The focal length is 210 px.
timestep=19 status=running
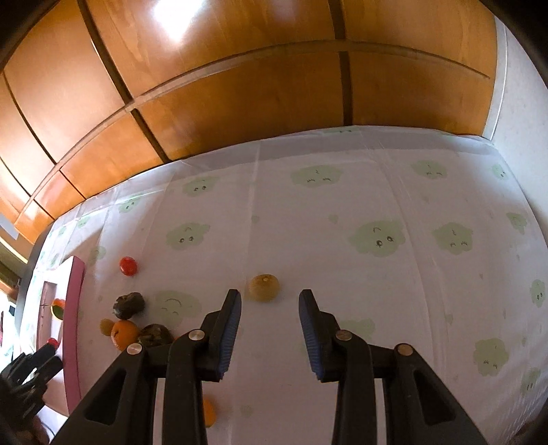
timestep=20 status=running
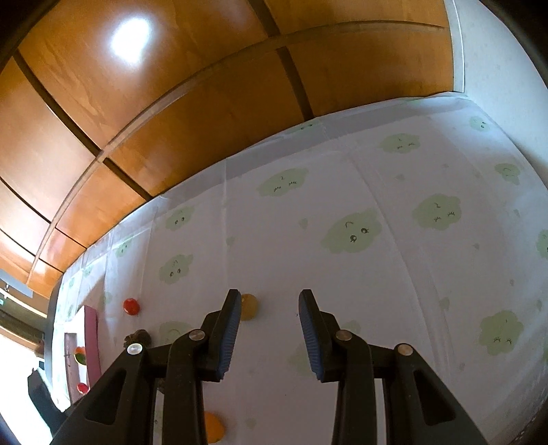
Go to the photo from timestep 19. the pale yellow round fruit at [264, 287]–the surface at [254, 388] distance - 9 cm
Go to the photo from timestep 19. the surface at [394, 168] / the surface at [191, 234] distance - 29 cm
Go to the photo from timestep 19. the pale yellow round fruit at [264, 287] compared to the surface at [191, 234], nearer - the pale yellow round fruit at [264, 287]
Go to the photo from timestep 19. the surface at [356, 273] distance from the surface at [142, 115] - 45 cm
